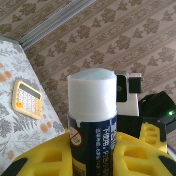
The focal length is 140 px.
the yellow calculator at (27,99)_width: 12.2 cm
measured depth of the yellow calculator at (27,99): 50.5 cm
